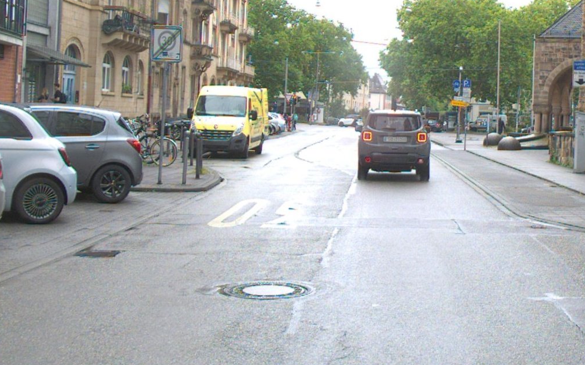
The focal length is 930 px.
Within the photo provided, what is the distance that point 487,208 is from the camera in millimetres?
16281

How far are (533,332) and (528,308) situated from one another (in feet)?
2.98

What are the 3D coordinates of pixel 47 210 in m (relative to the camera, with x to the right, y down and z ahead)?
(-3.20, 0.33, 12.78)

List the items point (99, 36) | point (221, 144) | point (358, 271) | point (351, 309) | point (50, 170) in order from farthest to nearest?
point (99, 36) > point (221, 144) > point (50, 170) > point (358, 271) > point (351, 309)

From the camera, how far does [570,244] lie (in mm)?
11402

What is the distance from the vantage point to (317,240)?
12031 mm

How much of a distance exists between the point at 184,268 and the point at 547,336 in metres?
4.33

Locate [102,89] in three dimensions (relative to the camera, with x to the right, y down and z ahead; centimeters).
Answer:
(-892, -423, 4522)

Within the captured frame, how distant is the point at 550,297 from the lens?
7.94m

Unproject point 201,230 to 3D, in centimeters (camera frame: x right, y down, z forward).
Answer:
(-124, 62, 1321)

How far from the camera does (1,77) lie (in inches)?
1365

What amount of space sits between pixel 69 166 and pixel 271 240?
307cm

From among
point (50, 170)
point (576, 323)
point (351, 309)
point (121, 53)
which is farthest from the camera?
point (121, 53)

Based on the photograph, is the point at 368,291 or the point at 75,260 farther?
the point at 75,260

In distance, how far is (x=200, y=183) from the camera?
1936 centimetres

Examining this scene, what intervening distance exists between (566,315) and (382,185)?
14566 mm

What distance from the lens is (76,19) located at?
42.2 metres

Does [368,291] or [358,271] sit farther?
[358,271]

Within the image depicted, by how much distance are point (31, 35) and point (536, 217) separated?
28.2 meters

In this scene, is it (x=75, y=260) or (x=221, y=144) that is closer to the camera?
(x=75, y=260)

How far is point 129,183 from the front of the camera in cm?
1576

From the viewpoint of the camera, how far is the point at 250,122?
33.0 m

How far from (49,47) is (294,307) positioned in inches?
1353
